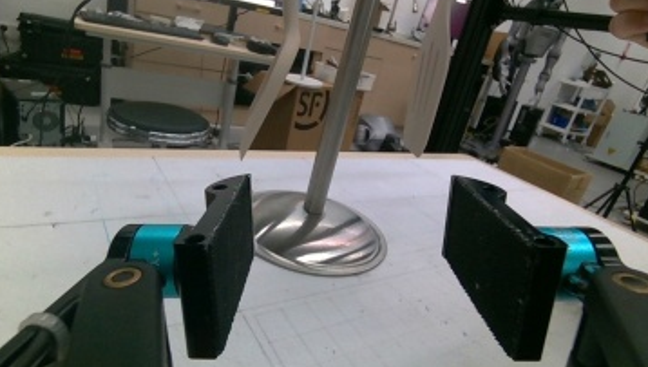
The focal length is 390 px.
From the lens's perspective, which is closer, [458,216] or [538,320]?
[538,320]

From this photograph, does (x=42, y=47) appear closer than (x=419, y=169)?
No

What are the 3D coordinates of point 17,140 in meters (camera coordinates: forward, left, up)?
(1.439, 1.157, 0.164)

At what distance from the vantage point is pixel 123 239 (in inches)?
2.67

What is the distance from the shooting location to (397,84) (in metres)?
3.270

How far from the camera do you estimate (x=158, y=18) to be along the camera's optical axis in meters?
1.707

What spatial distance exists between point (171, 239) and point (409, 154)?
0.657 m

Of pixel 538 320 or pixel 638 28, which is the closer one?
pixel 538 320

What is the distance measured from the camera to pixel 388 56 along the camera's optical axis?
3.125 meters

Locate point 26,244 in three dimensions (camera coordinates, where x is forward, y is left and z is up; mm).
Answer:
(259, 202, -42)

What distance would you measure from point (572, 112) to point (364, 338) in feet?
16.873

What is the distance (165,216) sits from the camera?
33.4cm

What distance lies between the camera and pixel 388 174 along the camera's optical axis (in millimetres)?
573

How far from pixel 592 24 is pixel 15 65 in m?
2.828

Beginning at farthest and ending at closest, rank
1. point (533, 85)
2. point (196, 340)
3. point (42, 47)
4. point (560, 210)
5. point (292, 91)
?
1. point (533, 85)
2. point (42, 47)
3. point (292, 91)
4. point (560, 210)
5. point (196, 340)

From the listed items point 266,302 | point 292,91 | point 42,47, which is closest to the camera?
point 266,302

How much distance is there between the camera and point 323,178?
34.5cm

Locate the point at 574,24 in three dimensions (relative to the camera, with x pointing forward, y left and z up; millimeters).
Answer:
(1153, -725, 461)

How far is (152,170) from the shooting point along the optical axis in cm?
40.9

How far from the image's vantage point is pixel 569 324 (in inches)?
12.72

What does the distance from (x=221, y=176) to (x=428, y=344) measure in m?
0.276

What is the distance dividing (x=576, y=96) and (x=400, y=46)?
2.650m

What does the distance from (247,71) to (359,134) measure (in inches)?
34.53
